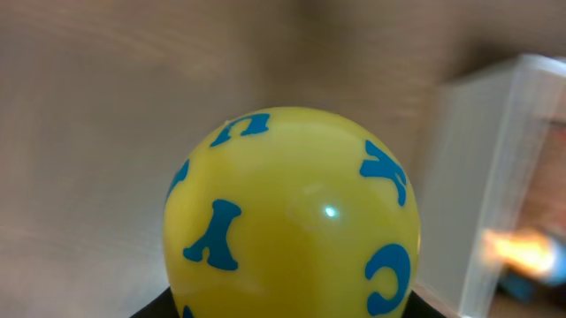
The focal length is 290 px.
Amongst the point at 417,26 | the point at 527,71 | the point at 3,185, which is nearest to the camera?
the point at 527,71

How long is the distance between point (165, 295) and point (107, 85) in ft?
0.863

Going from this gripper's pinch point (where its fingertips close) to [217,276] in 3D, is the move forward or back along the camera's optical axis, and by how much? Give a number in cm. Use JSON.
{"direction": "back", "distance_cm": 3.8}

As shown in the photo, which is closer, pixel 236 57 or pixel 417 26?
pixel 236 57

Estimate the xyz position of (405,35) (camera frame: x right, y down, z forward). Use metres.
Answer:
(0.125, -0.129, 0.297)

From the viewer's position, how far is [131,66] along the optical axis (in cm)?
26.5

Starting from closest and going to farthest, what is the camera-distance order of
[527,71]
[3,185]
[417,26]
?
[527,71]
[3,185]
[417,26]

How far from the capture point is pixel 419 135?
0.298 metres

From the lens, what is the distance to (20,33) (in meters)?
0.255

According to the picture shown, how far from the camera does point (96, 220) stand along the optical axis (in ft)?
0.857

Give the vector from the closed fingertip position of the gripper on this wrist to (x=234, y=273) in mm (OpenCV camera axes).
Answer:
(-9, -11, -38)

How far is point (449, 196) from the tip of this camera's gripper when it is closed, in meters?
0.207

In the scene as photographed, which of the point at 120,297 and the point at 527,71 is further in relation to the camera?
the point at 120,297

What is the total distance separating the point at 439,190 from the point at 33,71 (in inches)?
15.05

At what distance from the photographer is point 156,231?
0.268m

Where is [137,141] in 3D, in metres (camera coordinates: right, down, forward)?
(-0.138, -0.017, 0.266)

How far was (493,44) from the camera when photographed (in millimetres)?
310

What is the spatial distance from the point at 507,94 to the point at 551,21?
0.173 meters

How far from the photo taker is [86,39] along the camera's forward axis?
0.261m

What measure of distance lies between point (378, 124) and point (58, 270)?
0.332 meters

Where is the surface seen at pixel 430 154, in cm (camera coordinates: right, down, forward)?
(14.8, -0.6, 29.3)

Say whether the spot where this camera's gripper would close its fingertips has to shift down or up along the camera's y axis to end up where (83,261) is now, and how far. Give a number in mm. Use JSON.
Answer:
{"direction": "down", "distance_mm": 60}

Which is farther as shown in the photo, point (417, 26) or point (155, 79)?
point (417, 26)

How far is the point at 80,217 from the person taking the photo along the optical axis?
25.9 cm

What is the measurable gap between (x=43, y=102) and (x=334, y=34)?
11.02 inches

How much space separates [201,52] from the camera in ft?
0.896

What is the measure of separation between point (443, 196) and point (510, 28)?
0.215m
